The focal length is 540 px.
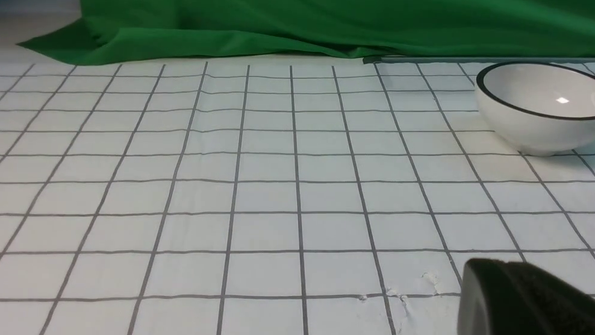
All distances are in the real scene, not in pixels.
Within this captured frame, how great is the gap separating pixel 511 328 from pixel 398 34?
22.51 inches

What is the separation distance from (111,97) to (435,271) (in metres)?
0.358

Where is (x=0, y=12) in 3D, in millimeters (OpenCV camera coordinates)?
(-402, -211, 739)

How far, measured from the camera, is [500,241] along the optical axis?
367mm

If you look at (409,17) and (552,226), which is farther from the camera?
(409,17)

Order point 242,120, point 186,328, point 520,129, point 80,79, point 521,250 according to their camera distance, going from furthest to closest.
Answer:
1. point 80,79
2. point 242,120
3. point 520,129
4. point 521,250
5. point 186,328

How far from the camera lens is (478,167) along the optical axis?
44.2 centimetres

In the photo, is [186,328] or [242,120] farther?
[242,120]

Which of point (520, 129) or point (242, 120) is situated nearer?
point (520, 129)

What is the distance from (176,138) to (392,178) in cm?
18.8

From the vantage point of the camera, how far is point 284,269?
340 millimetres

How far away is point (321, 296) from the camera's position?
32.1 centimetres

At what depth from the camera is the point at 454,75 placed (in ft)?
1.952

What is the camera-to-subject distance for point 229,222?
37.7 centimetres

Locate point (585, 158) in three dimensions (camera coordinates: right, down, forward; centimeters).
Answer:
(24.2, -0.8, 45.8)

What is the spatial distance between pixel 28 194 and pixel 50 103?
6.05 inches

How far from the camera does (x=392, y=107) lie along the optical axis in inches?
20.85

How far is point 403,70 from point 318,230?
0.974 feet

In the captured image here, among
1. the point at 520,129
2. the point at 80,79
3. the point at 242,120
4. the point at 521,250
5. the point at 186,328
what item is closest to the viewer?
the point at 186,328

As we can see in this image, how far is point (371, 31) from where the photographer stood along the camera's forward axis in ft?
2.050

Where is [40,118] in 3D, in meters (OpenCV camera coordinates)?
(-0.233, -0.044, 0.495)

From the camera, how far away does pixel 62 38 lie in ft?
2.061

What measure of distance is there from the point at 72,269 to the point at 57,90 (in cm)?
27.2
